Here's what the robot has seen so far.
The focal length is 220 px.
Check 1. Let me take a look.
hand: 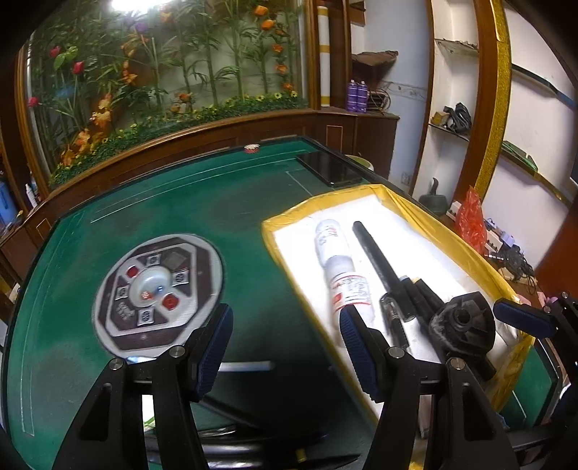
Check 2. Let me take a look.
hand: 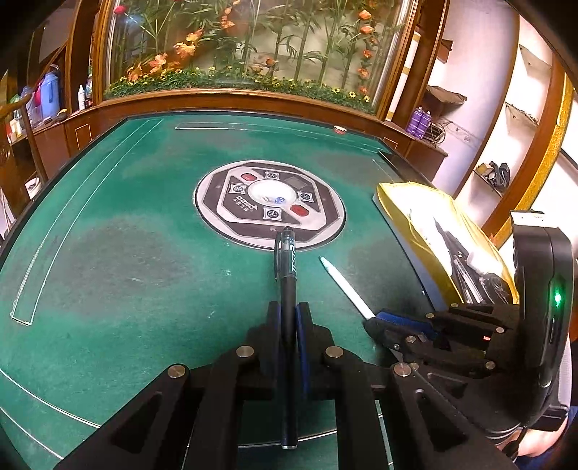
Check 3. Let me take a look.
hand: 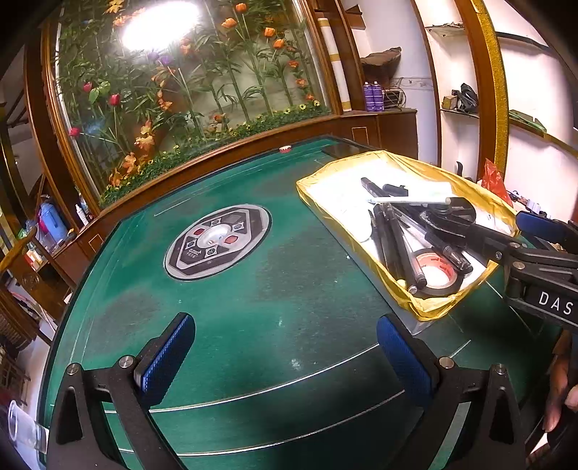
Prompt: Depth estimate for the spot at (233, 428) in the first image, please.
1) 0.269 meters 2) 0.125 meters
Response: 2) 0.125 meters

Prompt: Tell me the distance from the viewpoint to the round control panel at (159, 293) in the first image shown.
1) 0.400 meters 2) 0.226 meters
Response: 2) 0.226 meters

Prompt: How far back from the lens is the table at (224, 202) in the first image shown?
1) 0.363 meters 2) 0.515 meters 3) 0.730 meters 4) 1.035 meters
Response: 1) 0.363 meters

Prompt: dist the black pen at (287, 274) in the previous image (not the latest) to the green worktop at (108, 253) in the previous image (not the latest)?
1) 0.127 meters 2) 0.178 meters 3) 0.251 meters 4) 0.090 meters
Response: 2) 0.178 meters

